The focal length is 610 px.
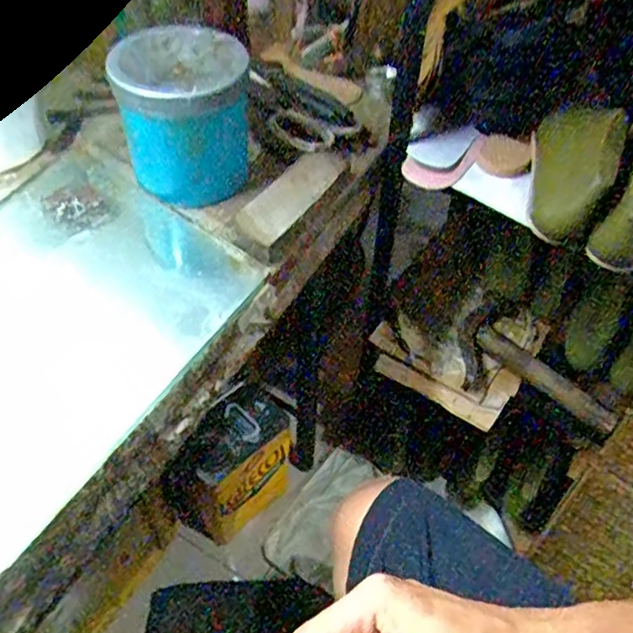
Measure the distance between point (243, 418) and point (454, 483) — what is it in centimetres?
38.6

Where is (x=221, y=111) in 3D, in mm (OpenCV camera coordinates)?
(-84, -181, 539)

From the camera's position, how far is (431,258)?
2.861 ft

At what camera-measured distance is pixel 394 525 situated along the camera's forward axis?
1.938ft

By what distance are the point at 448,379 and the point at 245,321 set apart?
1.323 feet

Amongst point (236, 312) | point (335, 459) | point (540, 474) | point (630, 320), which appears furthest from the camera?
point (335, 459)

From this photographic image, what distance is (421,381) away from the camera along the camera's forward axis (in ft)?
2.79

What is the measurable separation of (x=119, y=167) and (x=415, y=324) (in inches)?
17.73

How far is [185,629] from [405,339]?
56.6 cm

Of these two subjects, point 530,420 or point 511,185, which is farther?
point 530,420

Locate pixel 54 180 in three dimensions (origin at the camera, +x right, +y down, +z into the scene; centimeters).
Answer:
(-25.4, -13.2, 59.2)

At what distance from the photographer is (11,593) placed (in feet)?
1.26

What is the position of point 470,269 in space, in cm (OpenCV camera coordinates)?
(22.3, -6.7, 88.2)

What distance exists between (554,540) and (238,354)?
0.60 meters

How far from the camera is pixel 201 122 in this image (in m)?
0.53

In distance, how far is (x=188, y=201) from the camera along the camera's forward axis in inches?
23.57

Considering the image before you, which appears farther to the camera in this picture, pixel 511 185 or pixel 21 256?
pixel 511 185

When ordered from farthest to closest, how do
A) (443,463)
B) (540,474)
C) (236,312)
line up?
(443,463), (540,474), (236,312)

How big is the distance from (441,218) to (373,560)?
464 millimetres

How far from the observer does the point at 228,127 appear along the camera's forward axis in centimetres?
55.8

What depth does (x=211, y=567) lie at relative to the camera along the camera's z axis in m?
1.01

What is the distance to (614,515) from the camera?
32.22 inches

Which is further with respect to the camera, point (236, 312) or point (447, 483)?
point (447, 483)
